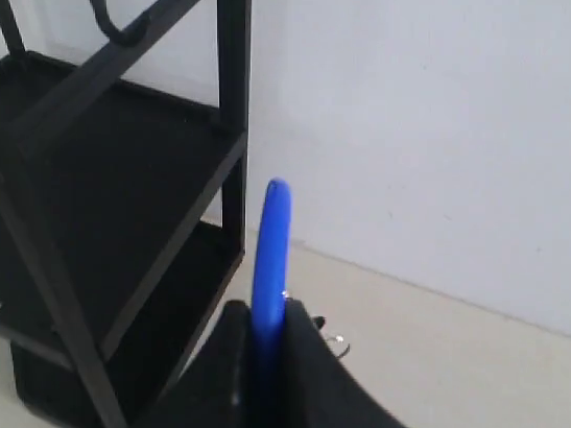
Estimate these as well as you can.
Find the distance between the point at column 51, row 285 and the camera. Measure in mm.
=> 220 mm
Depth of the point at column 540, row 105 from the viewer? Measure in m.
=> 0.360 m
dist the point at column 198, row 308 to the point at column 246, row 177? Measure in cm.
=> 13.2 cm
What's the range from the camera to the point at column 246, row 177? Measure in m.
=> 0.464 m
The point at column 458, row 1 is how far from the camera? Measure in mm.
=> 328 mm
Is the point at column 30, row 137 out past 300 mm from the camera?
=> No
